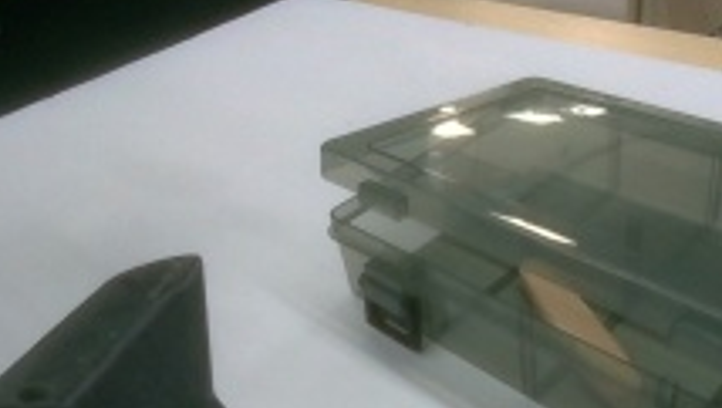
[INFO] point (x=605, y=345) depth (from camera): 220 millimeters
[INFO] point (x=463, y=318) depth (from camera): 247 millimeters
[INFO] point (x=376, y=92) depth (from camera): 476 millimeters
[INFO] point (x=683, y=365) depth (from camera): 189 millimeters
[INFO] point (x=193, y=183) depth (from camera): 413 millimeters
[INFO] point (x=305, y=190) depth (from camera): 388 millimeters
